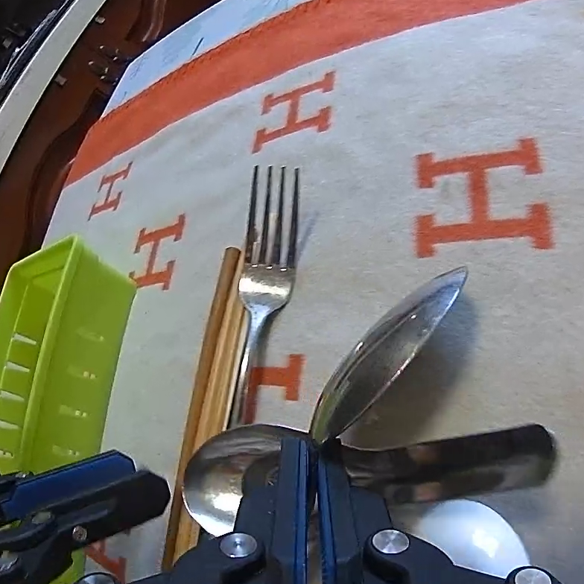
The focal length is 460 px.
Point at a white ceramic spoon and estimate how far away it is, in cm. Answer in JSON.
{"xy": [468, 535], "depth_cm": 10.3}
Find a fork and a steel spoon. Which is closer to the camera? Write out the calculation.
Fork: pixel (272, 263), depth ≈ 17.8 cm
Steel spoon: pixel (391, 344), depth ≈ 12.0 cm
Comparison: 12.0 < 17.8
Closer to the camera: steel spoon
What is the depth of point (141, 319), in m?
0.23
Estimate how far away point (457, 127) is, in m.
0.15
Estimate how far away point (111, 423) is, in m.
0.22
